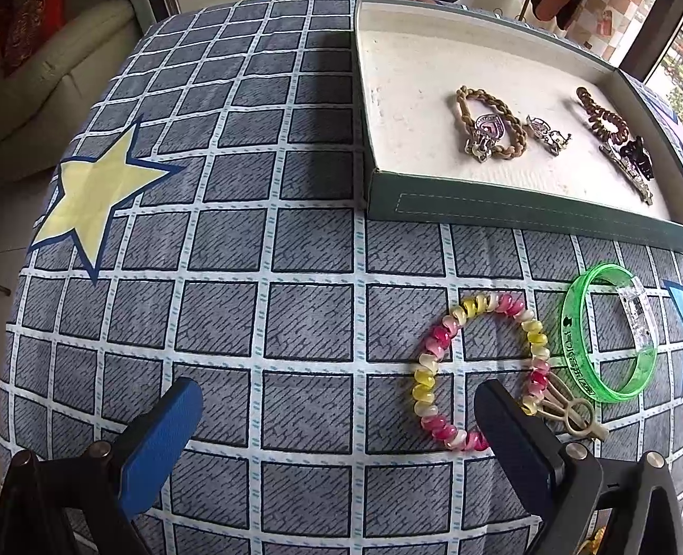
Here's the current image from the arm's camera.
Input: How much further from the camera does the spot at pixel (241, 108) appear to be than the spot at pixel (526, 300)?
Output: 1.8in
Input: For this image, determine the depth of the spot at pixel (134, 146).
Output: 7.1in
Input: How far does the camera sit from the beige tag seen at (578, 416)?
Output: 4.7in
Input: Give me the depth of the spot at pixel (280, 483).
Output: 4.5in
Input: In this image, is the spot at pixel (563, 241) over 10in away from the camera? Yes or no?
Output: no
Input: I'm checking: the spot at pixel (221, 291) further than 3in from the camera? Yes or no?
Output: yes
